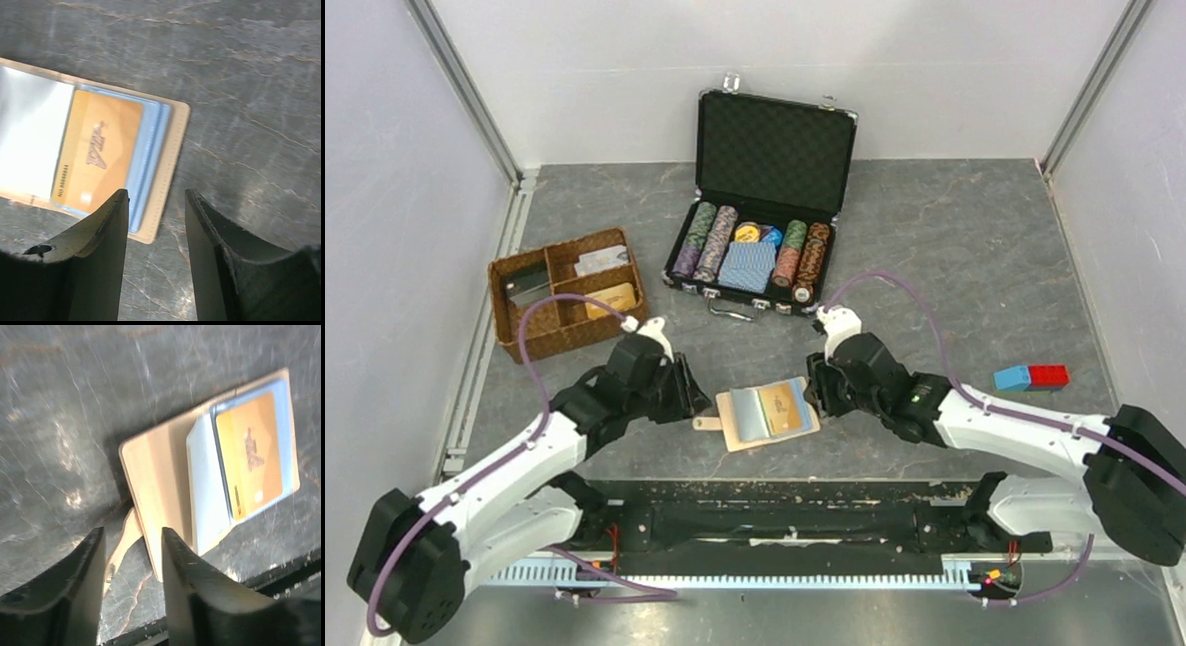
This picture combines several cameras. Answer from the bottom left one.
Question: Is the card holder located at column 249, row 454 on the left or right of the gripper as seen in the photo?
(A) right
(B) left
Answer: A

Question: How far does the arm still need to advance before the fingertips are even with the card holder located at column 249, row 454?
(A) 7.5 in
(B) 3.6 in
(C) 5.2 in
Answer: B

